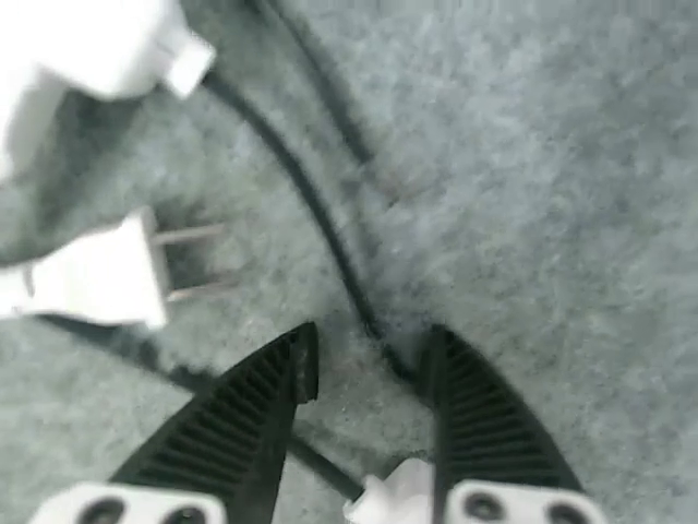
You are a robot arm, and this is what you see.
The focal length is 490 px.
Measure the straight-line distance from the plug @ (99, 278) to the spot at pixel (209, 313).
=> 1.0 inches.
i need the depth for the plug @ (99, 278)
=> 3.8 inches.
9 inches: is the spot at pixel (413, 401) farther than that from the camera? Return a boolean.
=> False
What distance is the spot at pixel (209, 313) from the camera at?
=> 4.6 inches.
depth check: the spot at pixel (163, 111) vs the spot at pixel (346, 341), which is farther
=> The spot at pixel (346, 341).
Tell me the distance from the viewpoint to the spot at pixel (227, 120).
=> 4.1 inches.
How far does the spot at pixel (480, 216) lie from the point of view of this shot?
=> 4.6 inches.
